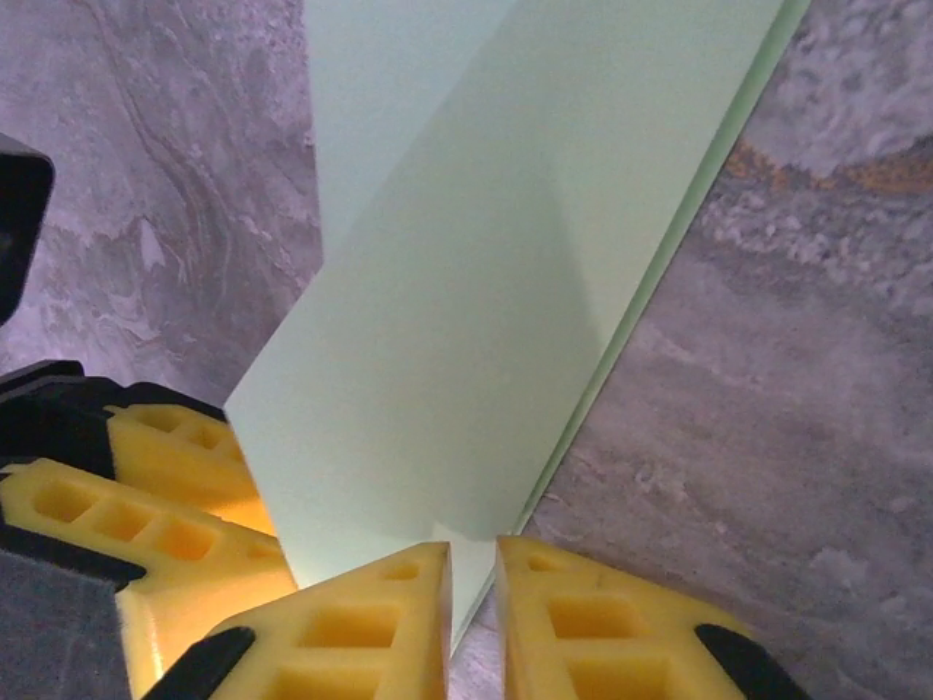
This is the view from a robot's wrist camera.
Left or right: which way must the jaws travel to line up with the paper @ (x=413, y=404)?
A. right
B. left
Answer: B.
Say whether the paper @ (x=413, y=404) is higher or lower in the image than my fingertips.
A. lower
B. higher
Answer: B.
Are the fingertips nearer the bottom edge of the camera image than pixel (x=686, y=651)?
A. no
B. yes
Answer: A.
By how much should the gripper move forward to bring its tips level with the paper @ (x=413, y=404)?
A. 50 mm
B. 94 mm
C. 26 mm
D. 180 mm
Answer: C.
